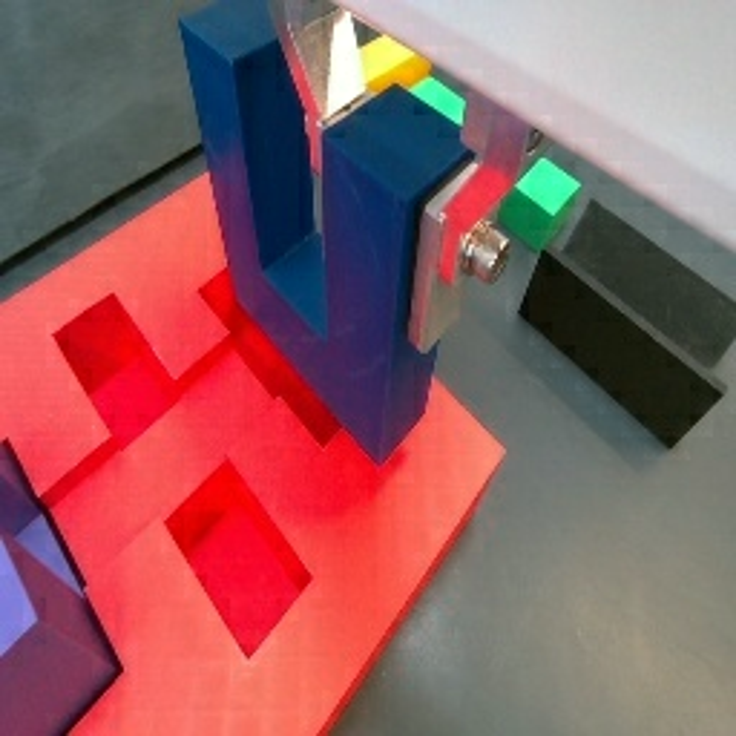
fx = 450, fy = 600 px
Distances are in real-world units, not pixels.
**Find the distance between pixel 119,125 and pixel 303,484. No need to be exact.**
285 mm

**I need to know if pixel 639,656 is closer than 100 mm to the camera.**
no

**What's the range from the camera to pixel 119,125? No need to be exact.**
350 mm

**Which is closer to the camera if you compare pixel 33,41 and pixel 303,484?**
pixel 303,484

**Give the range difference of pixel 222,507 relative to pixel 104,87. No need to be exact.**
-109 mm

